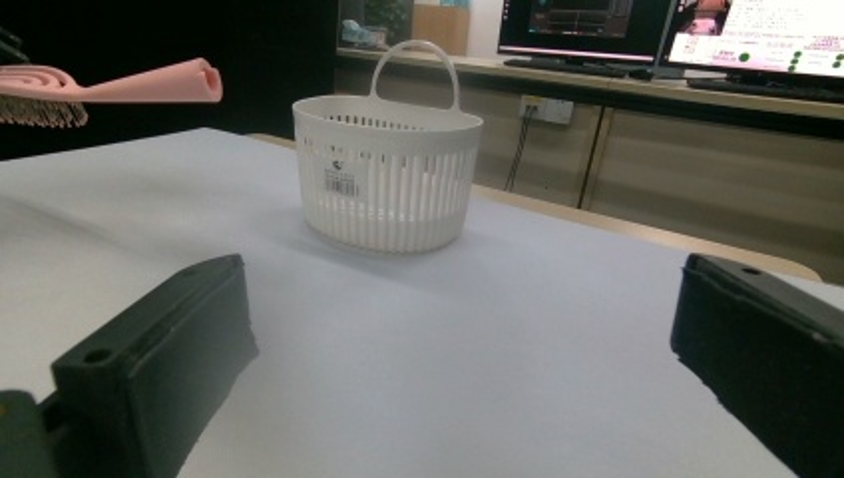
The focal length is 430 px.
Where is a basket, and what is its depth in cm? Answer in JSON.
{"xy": [387, 180], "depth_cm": 31.4}
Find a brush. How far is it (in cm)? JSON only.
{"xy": [108, 88], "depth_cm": 29.9}
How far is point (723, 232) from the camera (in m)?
1.36
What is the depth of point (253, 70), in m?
1.30
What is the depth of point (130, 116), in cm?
106.6
